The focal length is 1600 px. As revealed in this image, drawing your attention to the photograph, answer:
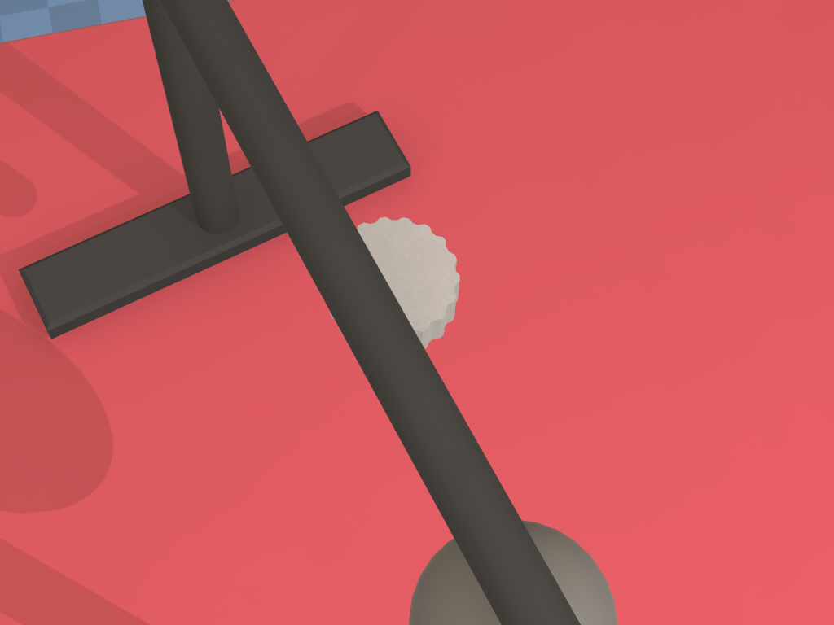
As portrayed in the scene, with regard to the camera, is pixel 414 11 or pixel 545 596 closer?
pixel 545 596

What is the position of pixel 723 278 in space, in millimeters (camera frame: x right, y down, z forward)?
(124, -14, 650)

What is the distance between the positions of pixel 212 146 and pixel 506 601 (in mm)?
249

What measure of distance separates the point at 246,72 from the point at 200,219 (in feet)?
0.631

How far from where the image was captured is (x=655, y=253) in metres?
0.654

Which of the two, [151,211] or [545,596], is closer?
[545,596]

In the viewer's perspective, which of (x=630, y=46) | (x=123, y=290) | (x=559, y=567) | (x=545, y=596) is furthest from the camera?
(x=630, y=46)

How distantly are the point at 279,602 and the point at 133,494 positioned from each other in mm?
71

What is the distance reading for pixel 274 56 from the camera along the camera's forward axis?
27.12 inches

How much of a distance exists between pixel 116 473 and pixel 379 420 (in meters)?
0.103

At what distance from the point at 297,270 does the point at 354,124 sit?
0.218 ft

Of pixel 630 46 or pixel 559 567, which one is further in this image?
pixel 630 46

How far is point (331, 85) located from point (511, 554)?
1.099 feet

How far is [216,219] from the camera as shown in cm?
62.9

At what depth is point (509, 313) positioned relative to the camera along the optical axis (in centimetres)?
64.2

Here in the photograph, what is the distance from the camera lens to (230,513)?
1.993 feet

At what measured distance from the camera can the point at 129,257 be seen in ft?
2.088

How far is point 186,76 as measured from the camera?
533 millimetres

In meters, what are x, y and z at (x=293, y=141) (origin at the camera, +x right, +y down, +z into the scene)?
(-0.034, -0.047, 0.439)

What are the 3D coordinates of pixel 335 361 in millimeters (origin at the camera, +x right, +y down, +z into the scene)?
(-32, 19, 633)

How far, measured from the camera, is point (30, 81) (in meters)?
0.682

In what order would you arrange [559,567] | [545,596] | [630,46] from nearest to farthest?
1. [545,596]
2. [559,567]
3. [630,46]

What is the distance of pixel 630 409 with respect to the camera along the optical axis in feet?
2.056
